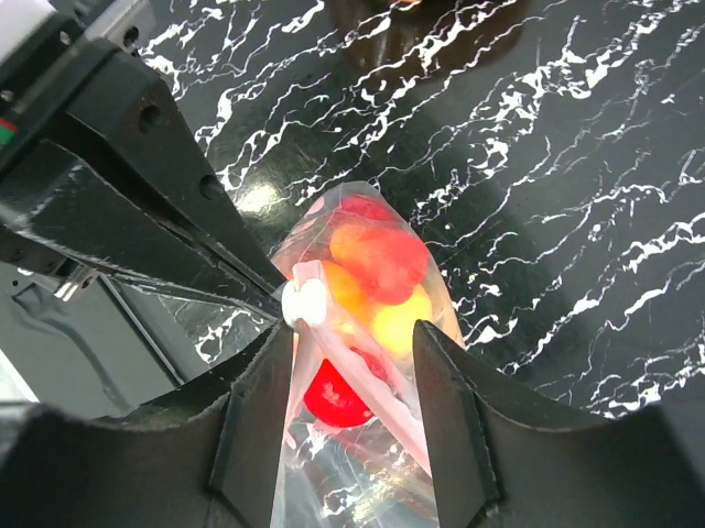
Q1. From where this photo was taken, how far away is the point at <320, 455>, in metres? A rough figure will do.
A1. Its depth is about 0.45 metres.

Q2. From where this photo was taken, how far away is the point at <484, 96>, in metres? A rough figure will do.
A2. Its depth is about 0.46 metres.

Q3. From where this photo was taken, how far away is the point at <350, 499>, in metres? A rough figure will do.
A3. Its depth is about 0.45 metres.

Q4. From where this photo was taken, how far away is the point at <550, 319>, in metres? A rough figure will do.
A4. Its depth is about 0.46 metres.

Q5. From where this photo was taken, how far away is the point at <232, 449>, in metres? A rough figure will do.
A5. Its depth is about 0.08 metres.

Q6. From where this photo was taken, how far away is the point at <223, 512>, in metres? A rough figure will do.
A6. Its depth is about 0.07 metres.

